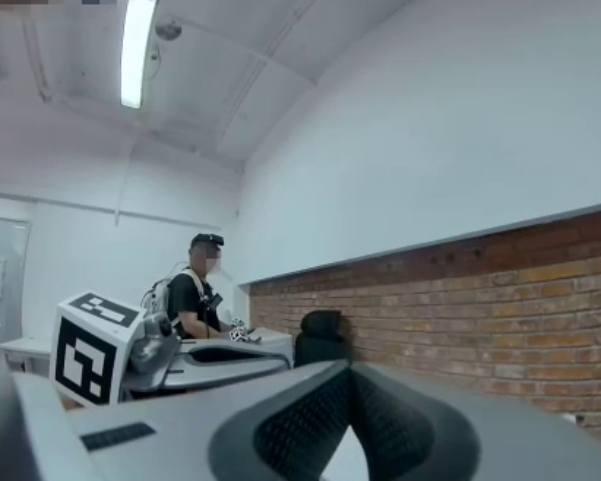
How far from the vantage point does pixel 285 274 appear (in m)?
1.675

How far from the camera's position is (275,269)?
5.761 feet

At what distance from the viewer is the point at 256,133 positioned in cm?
249.7

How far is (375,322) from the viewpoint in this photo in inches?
41.07

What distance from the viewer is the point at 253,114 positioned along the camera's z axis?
7.266ft

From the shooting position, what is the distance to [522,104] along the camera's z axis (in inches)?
18.04

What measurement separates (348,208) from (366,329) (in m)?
0.663

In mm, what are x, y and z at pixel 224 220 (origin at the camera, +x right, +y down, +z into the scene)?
(-955, -259, 2810)

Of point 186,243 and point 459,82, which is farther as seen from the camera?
point 186,243

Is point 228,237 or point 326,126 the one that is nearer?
point 326,126

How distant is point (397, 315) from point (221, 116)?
2.615m

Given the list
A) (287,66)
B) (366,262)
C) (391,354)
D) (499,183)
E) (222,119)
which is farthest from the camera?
(222,119)

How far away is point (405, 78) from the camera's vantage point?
92.6 centimetres

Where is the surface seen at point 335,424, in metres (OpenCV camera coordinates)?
(0.013, 0.090, 0.087)

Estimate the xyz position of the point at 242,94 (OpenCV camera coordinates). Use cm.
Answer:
(-61.8, -141.0, 199.8)

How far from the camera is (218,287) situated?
254.8cm

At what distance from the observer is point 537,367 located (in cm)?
38.9

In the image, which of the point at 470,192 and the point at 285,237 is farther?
the point at 285,237

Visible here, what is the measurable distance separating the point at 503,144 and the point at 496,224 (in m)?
0.294

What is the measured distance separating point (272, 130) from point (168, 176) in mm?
1355

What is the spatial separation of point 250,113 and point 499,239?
241.8 centimetres

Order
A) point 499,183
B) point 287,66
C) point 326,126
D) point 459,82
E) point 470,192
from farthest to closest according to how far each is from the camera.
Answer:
point 287,66 → point 326,126 → point 459,82 → point 470,192 → point 499,183

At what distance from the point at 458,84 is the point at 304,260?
1.258 m
